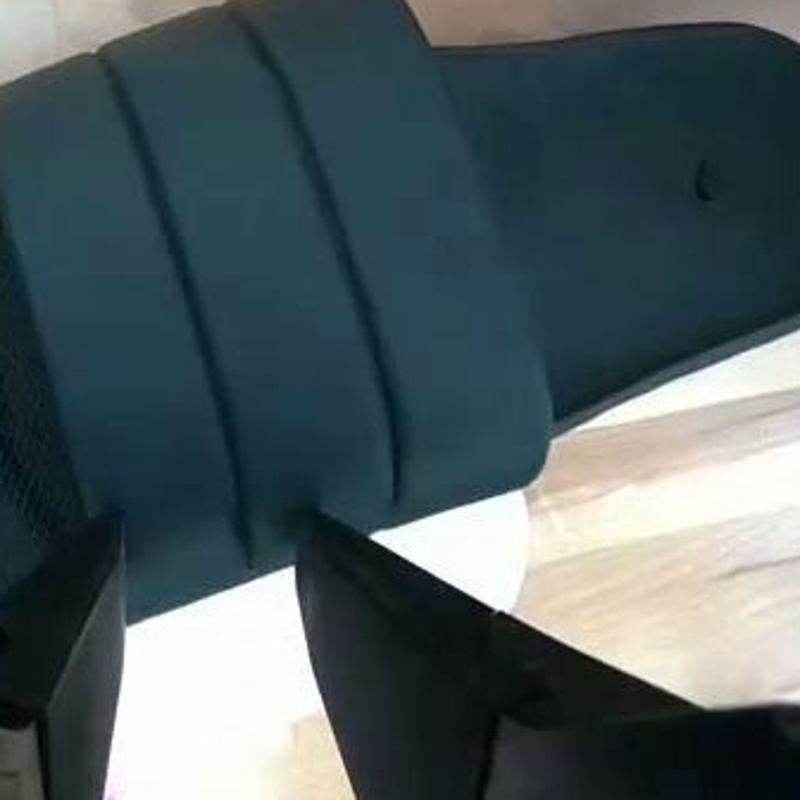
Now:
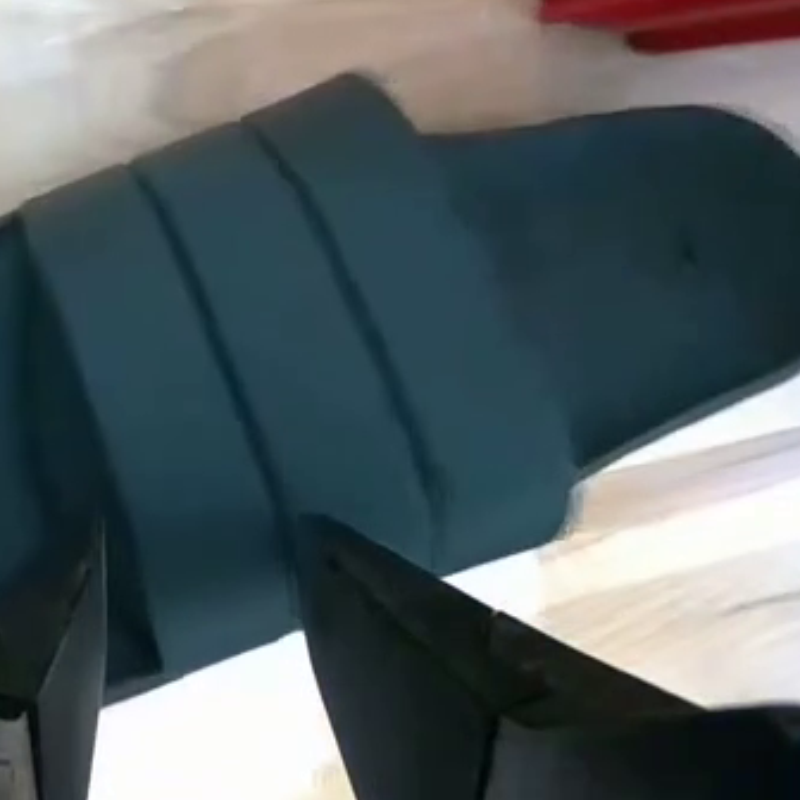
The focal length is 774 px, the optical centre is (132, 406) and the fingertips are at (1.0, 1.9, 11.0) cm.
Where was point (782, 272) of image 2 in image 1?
out of view
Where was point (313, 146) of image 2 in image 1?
[301, 35]
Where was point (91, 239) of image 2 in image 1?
[45, 133]
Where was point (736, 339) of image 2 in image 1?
[747, 284]
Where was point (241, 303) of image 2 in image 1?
[206, 206]
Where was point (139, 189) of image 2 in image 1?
[102, 78]
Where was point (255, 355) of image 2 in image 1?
[218, 265]
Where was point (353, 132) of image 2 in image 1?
[349, 19]
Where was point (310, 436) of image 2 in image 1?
[273, 358]
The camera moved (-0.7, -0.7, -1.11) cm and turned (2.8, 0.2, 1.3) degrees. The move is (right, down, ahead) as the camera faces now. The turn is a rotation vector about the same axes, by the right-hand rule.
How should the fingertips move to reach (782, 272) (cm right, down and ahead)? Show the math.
Match in image 1: out of view, so can't triangulate
Depth by eye ≈ 16.7 cm
Right of the camera ≈ 14.2 cm
Down from the camera ≈ -2.9 cm
Offset = (right, down, depth) - fingertips = (14.2, -2.9, 16.7) - (1.0, 1.9, 11.0) = (13.2, -4.8, 5.7) cm
Between the fingers? no
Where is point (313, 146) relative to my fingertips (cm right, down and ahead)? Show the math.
Match in image 1: (301, 35)
Lens distortion: small
Without the rotation = (301, 35) rotated by (-2.8, -0.2, -1.3) degrees = (287, 77)
Parallax in y = 77 - 146 = -69 px
Pixels from centre = 77 - 406 = -329 px
Depth = (focal length × move down - pixels from centre × move ahead) / parallax = (774 × (-0.7) - (-329) × (-1.11)) / (-69) = (-541.8 - 365.19) / (-69) = -906.99 / (-69) = 13.1 cm
Right of the camera = (x - centre x) × depth / focal length = (313 - 132) × 13.1 / 774 = 3.1 cm
Down from the camera = (y - centre y) × depth / focal length = (146 - 406) × 13.1 / 774 = -4.4 cm
Offset = (right, down, depth) - fingertips = (3.1, -4.4, 13.1) - (1.0, 1.9, 11.0) = (2.1, -6.3, 2.1) cm
Between the fingers? no
